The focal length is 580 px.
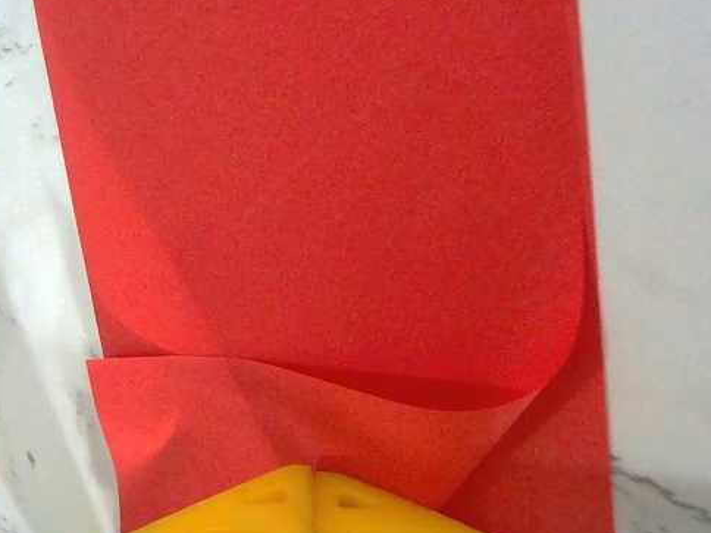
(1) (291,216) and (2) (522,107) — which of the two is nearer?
(2) (522,107)

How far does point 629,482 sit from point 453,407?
21mm

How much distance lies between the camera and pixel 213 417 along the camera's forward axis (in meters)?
0.104

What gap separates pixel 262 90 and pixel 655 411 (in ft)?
0.214

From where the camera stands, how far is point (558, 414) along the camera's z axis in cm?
6.8

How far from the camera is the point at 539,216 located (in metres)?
0.066

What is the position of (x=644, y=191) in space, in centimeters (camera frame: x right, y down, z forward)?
(2.9, -0.7, 6.0)

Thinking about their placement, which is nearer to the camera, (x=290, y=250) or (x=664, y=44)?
(x=664, y=44)

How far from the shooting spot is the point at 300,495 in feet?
0.256

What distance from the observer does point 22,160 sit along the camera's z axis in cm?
12.8

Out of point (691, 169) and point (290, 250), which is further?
point (290, 250)

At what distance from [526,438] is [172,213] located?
0.224ft

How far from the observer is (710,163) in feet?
0.186

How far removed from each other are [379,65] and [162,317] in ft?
0.210

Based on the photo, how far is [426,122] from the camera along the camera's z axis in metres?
0.071

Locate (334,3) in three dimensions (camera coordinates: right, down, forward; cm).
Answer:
(-0.3, -3.4, 7.6)

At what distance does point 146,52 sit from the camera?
97 millimetres
